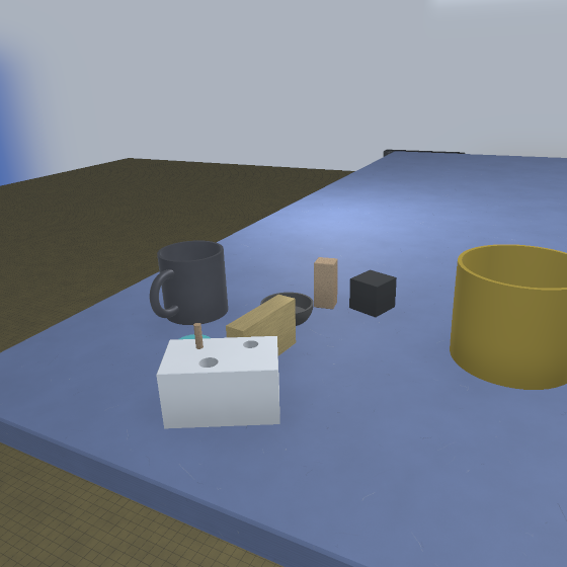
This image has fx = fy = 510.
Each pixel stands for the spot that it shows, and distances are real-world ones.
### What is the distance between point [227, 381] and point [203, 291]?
about 19.5 cm

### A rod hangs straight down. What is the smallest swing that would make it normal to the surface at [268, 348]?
about 0 deg

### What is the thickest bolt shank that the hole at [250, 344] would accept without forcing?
about 1.3 cm

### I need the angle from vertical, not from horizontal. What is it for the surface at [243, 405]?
about 0 deg

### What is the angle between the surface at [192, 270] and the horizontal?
about 90 deg

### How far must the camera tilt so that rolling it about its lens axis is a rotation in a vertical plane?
about 23 deg

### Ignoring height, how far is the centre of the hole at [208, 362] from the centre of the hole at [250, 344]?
about 4.3 cm

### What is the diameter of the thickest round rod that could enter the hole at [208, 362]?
about 1.6 cm

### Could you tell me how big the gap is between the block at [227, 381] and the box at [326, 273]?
about 17.2 cm

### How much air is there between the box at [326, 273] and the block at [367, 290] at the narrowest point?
about 1.8 cm

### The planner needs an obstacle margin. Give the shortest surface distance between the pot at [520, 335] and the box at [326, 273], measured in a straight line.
about 14.5 cm

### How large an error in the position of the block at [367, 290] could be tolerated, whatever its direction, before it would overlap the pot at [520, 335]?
about 9.1 cm

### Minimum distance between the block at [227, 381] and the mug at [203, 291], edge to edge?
about 10.9 cm

